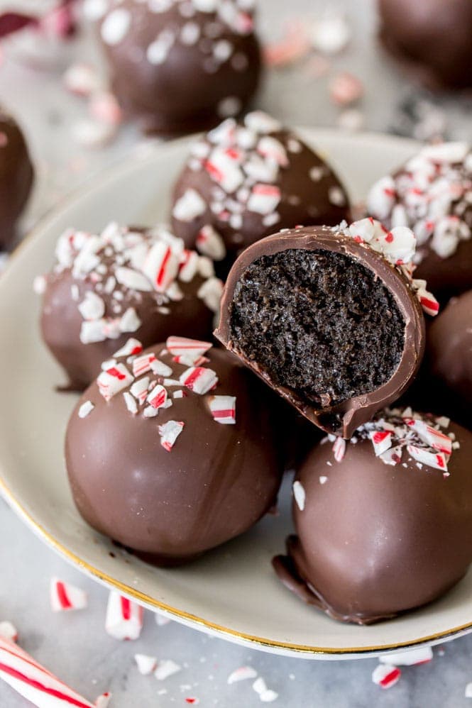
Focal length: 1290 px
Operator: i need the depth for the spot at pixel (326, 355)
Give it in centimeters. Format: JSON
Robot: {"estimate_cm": 19.3}
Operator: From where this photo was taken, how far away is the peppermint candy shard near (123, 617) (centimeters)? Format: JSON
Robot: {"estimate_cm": 21.6}
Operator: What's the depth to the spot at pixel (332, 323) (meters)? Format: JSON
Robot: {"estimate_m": 0.191}
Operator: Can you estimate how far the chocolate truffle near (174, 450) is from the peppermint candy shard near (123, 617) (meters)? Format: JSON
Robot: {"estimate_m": 0.036}
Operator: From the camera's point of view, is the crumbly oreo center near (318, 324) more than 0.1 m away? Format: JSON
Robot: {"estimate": true}
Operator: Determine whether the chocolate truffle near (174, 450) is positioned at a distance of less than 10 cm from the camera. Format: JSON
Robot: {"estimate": false}
